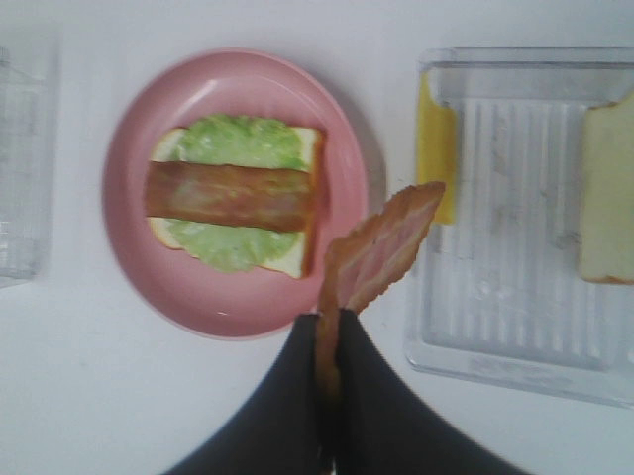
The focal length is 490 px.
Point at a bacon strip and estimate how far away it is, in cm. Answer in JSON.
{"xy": [228, 195], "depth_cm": 34.6}
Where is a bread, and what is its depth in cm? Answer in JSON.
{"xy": [606, 256], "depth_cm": 29.3}
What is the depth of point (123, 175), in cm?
38.4
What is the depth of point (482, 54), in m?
0.345
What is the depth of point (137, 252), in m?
0.379
